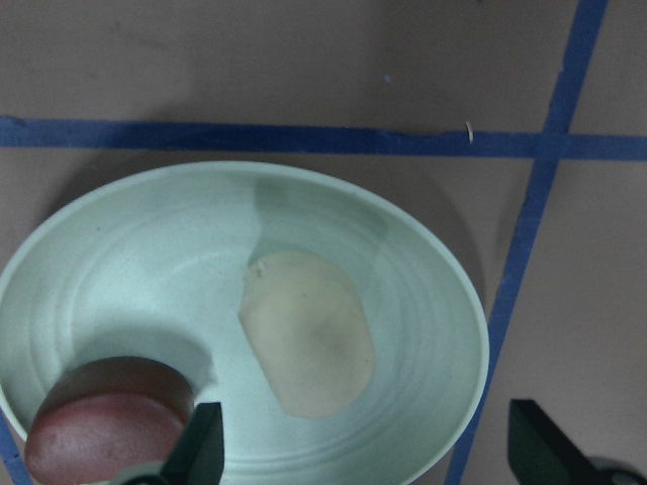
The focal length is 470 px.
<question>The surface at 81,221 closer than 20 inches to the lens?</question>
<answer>Yes</answer>
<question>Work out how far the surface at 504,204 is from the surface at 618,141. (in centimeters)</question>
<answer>4.6 centimeters</answer>
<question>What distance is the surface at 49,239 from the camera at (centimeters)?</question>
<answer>15.6 centimeters</answer>
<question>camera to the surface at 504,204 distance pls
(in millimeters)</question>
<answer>186 millimeters</answer>
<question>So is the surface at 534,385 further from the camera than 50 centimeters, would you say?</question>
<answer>No</answer>
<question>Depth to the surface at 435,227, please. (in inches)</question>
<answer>7.5 inches</answer>
